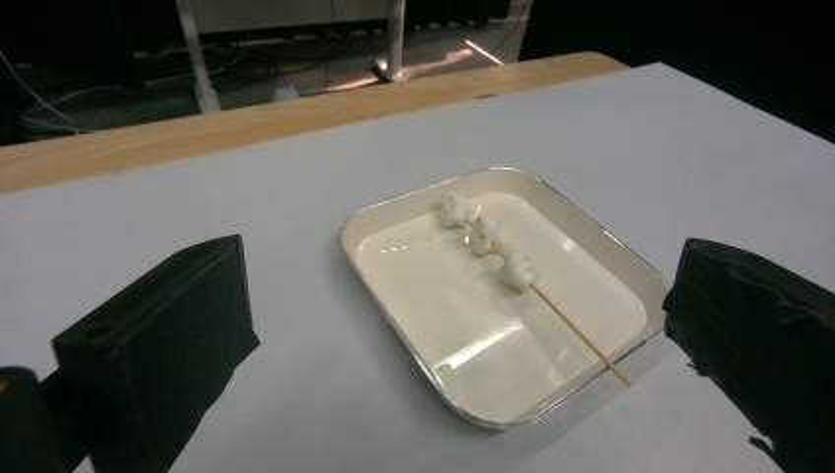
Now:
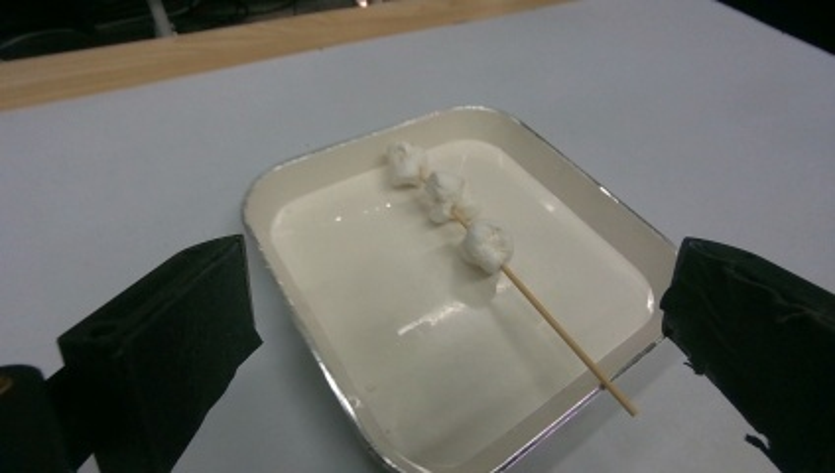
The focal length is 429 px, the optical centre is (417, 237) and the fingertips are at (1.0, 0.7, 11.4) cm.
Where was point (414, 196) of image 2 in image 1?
[461, 234]
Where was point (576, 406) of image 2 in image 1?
[589, 381]
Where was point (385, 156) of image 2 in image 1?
[437, 204]
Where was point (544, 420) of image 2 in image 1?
[567, 390]
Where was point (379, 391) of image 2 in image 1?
[447, 372]
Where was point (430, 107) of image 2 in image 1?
[468, 167]
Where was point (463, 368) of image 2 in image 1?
[505, 357]
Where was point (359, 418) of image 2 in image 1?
[441, 382]
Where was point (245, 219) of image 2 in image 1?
[343, 248]
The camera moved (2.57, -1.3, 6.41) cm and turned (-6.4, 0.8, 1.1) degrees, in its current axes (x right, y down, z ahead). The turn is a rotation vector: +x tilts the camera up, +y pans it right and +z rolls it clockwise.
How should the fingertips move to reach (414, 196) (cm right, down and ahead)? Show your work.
Same point in image 1: (461, 234)
Lens distortion: small
Corrected for the turn = (461, 234) rotated by (6.4, -0.8, -1.1) degrees = (455, 185)
Disparity in x = 455 - 414 = 41 px
Pixels from centre = 455 - 417 = 38 px
Depth = (focal length · move right - pixels from centre · move ahead) / disparity = (429 · 2.57 - 38 · 6.41) / 41 = (1102.53 - 243.58) / 41 = 858.95 / 41 = 21.0 cm
Right of the camera = (x - centre x) · depth / focal length = (414 - 417) · 21.0 / 429 = -0.1 cm
Down from the camera = (y - centre y) · depth / focal length = (196 - 237) · 21.0 / 429 = -2.0 cm
Offset = (right, down, depth) - fingertips = (-0.1, -2.0, 21.0) - (1.0, 0.7, 11.4) = (-1.1, -2.7, 9.6) cm
If I closed now, would that point be between the fingertips? no
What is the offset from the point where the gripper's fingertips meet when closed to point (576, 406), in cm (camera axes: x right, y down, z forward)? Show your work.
Same point in image 1: (589, 381)
Lens distortion: small
Corrected for the turn = (589, 381) rotated by (6.4, -0.8, -1.1) degrees = (579, 326)
Disparity in y = 326 - 406 = -80 px
Pixels from centre = 326 - 237 = 89 px
Depth = (focal length · move down - pixels from centre · move ahead) / disparity = (429 · (-1.3) - 89 · 6.41) / (-80) = (-557.7 - 570.49) / (-80) = -1128.19 / (-80) = 14.1 cm
Right of the camera = (x - centre x) · depth / focal length = (576 - 417) · 14.1 / 429 = 5.2 cm
Down from the camera = (y - centre y) · depth / focal length = (406 - 237) · 14.1 / 429 = 5.6 cm
Offset = (right, down, depth) - fingertips = (5.2, 5.6, 14.1) - (1.0, 0.7, 11.4) = (4.2, 4.9, 2.7) cm
If I closed now, would that point be between the fingertips? no
